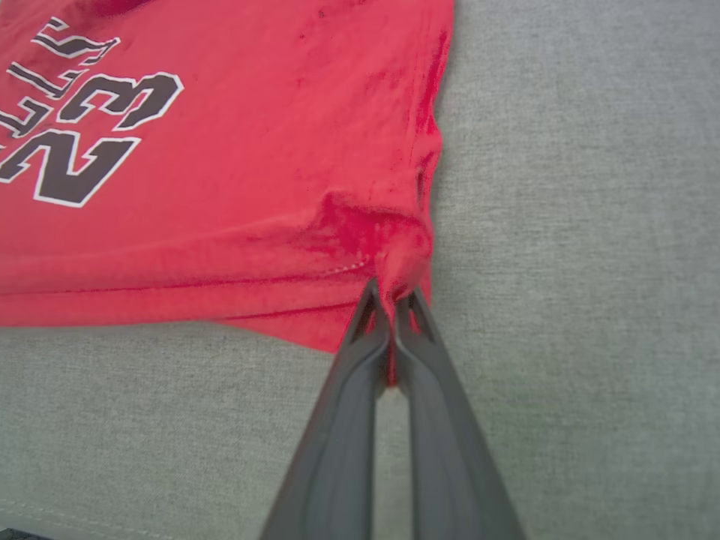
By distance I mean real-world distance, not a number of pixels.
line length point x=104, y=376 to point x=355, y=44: 20 cm
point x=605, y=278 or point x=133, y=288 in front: point x=605, y=278
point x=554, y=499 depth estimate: 12 cm
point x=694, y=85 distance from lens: 15 cm
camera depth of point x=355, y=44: 19 cm
